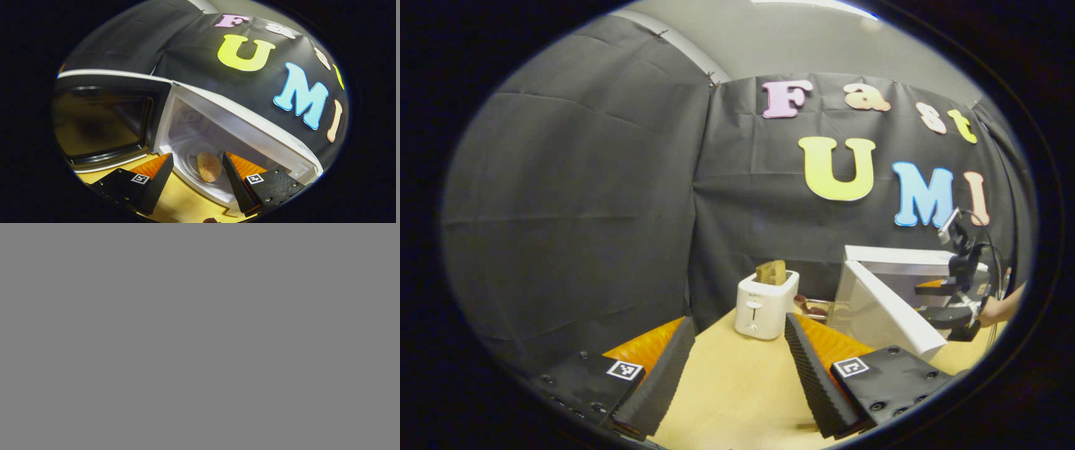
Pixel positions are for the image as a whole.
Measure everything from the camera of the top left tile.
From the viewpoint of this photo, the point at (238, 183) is 0.069 meters away.
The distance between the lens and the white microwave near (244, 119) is 0.115 meters.
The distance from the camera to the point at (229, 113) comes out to 0.129 meters.
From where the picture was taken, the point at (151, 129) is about 0.216 meters away.
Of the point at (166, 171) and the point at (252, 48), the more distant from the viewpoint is the point at (252, 48).
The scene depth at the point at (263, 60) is 0.363 meters.
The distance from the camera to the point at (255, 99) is 0.435 meters.
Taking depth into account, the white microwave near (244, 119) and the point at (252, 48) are 0.589 meters apart.
